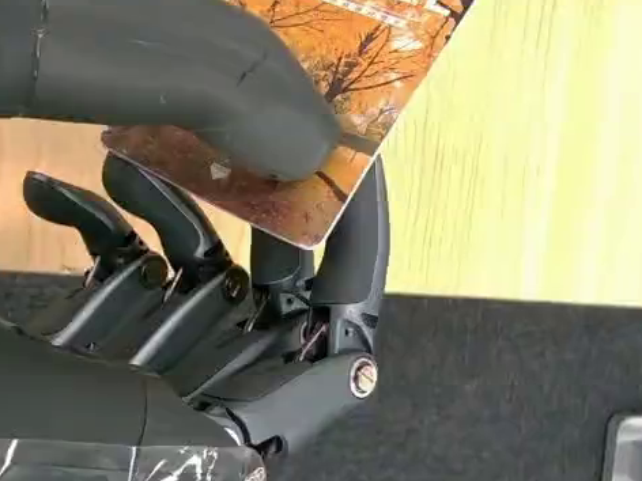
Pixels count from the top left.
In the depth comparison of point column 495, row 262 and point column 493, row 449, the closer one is point column 495, row 262.
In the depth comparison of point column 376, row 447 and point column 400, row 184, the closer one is point column 400, row 184.
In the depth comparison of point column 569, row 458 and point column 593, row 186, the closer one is point column 593, row 186.
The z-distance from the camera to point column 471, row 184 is 27.0 cm.
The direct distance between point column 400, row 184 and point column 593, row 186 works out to 11.0 cm.
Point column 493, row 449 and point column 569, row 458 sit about 22.9 cm from each other.
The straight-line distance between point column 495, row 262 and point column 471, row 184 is 4.0 cm.
